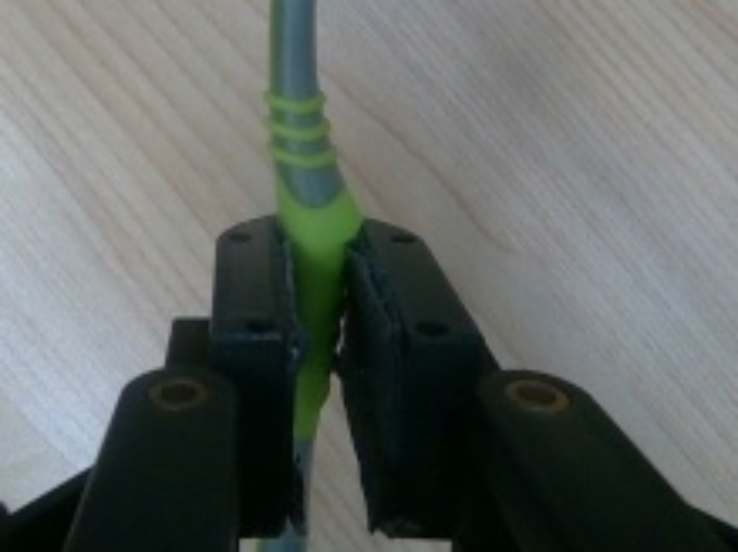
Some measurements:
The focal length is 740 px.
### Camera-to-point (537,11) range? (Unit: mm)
190mm

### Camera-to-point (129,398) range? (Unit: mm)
70mm

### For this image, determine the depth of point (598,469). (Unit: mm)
66mm

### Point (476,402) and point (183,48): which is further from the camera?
Point (183,48)

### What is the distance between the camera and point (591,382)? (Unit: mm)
194mm

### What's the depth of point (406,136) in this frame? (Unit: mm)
185mm

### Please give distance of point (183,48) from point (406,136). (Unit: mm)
59mm

